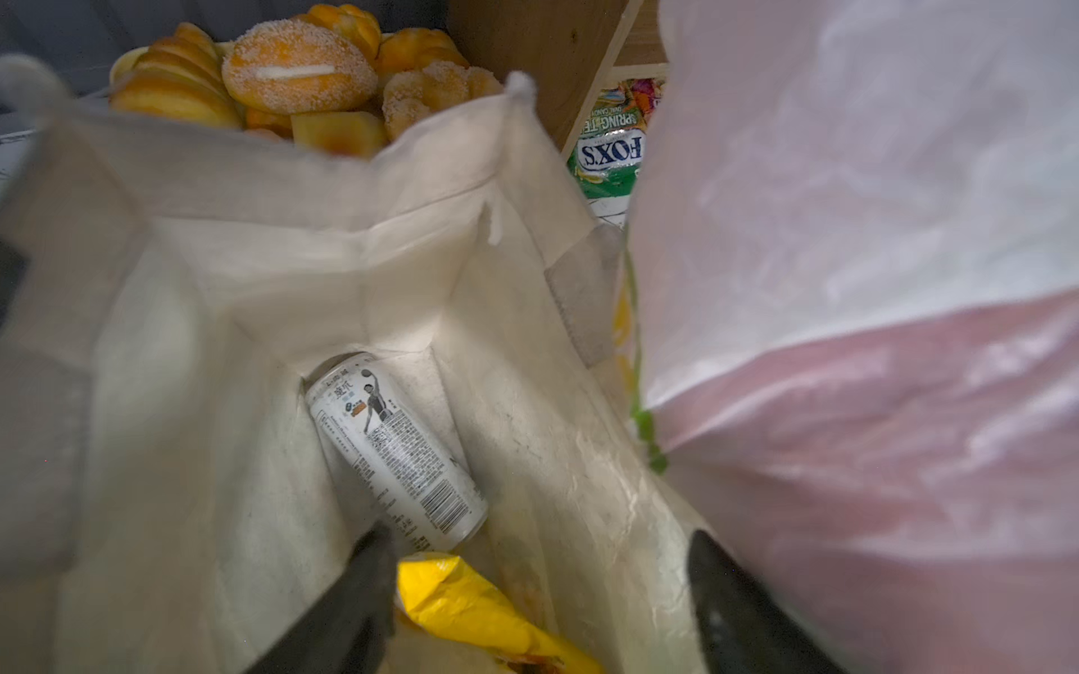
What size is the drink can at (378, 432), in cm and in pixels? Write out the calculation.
Physical span ≈ 14.0 cm
Endpoints: (329, 369), (463, 539)
Apparent span = √((463 - 329)² + (539 - 369)²) = 216 px
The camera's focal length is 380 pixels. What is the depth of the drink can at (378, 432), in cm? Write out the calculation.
Depth = focal length · physical span / apparent span = 380 · 14.0 / 216 = 24.6 cm
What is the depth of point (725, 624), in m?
0.07
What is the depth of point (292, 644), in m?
0.06
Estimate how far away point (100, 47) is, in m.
0.31
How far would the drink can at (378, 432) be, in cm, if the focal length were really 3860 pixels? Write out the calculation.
Depth = focal length · physical span / apparent span = 3860 · 14.0 / 216 = 250.2 cm
